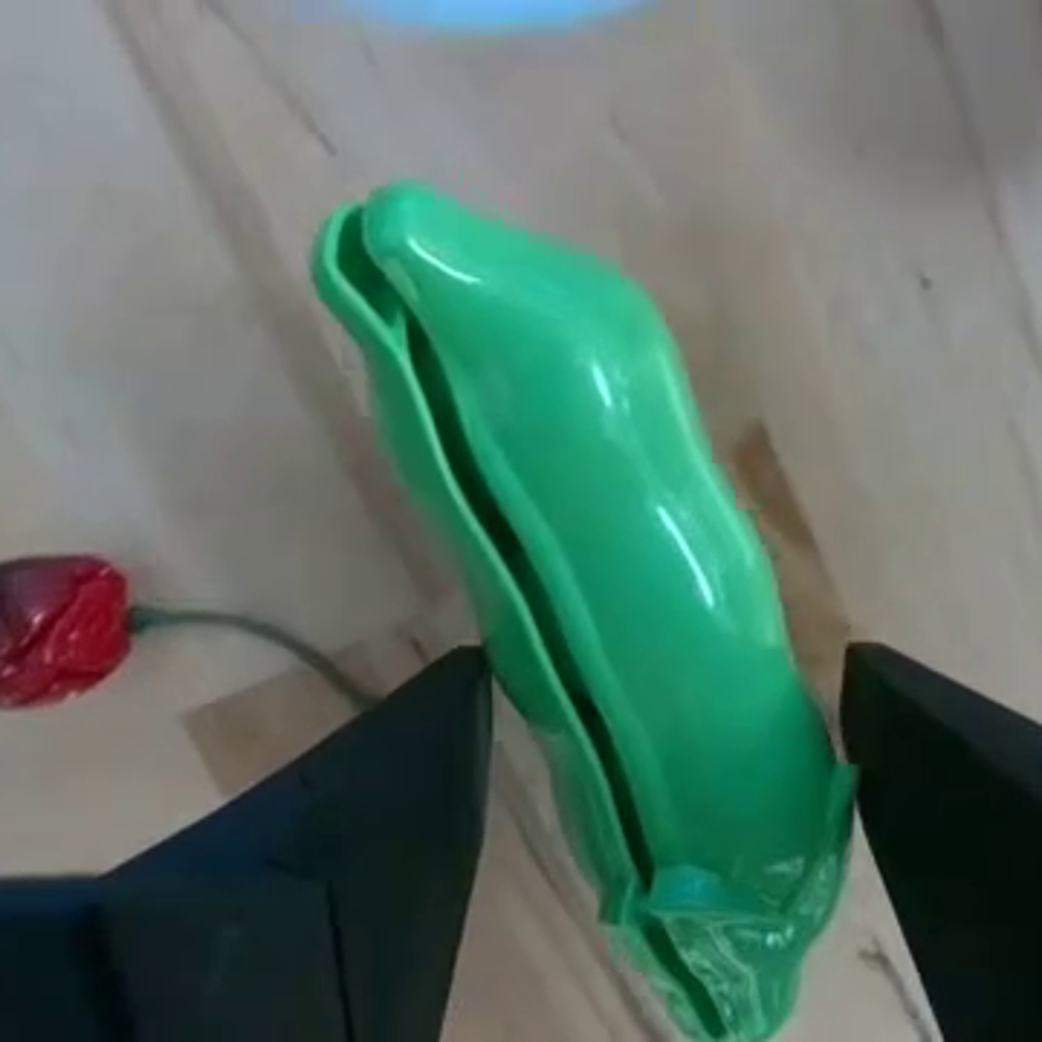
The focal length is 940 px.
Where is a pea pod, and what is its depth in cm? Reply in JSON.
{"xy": [603, 583], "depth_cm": 9.0}
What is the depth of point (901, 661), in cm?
9.9
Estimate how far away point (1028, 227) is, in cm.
10.5
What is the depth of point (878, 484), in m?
0.11
